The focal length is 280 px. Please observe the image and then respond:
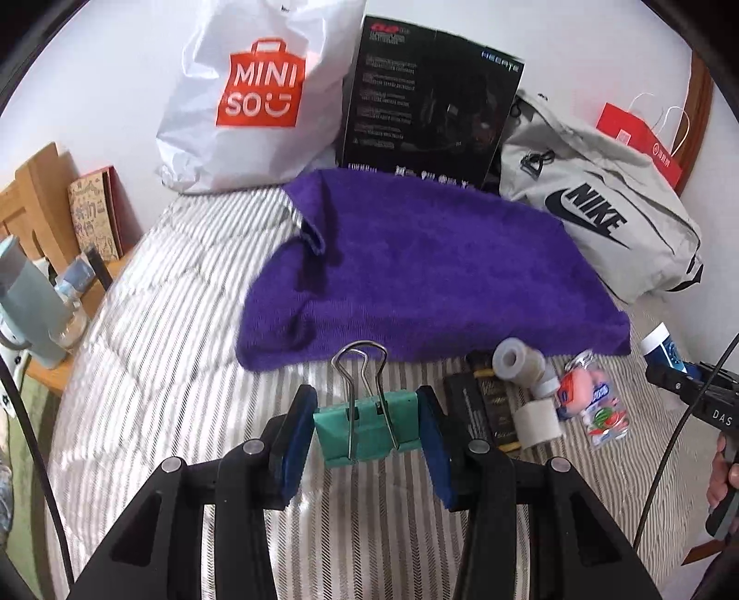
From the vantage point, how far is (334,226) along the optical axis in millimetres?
263

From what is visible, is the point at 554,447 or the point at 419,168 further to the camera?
the point at 419,168

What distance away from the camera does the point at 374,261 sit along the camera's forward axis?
24.3cm

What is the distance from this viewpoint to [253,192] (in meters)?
0.310

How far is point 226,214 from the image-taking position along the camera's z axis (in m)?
0.272

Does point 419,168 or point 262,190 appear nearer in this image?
point 262,190

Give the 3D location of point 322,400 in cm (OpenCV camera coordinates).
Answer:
(-2.6, 4.9, 16.9)

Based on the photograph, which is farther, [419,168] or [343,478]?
[419,168]

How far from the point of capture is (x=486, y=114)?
0.275 metres

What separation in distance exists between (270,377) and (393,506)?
109 millimetres

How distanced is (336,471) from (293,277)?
11.9 centimetres

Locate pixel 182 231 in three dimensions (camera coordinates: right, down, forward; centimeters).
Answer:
(-19.9, -9.7, 25.1)

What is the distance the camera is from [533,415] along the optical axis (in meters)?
0.154

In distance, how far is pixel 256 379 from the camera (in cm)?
17.1

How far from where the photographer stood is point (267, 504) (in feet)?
0.196

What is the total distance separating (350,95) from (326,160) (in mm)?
96

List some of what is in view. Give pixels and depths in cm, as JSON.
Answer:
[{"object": "striped bedding", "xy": [152, 332], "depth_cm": 17.6}]

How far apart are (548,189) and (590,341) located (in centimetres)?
23.3
